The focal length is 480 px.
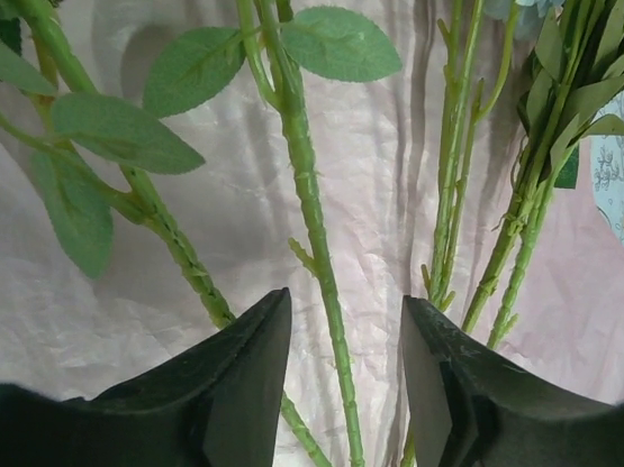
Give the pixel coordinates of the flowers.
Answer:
[301, 171]

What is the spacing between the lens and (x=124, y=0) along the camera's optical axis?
5.11 inches

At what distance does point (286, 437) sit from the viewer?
6.95 inches

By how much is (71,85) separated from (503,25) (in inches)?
6.18

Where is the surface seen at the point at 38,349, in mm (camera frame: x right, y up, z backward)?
(-69, -30, -127)

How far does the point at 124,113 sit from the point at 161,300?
2.33 inches

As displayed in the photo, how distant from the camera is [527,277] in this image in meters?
0.268

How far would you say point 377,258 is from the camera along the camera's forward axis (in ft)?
0.632

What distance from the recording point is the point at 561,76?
0.174 m

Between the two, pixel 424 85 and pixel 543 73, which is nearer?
pixel 543 73

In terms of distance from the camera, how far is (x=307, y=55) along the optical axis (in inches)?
5.01

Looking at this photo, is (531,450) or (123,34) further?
(123,34)

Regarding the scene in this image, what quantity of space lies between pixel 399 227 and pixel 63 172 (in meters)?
0.126

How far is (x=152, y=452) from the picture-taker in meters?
0.054

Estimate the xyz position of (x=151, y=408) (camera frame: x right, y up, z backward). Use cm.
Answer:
(-2.1, -2.3, -6.4)

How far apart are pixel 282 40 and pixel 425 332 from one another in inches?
3.34

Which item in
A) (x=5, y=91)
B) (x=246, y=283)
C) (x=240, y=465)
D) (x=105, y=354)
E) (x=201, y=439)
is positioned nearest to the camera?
(x=201, y=439)

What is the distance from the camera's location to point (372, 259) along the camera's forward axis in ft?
0.629
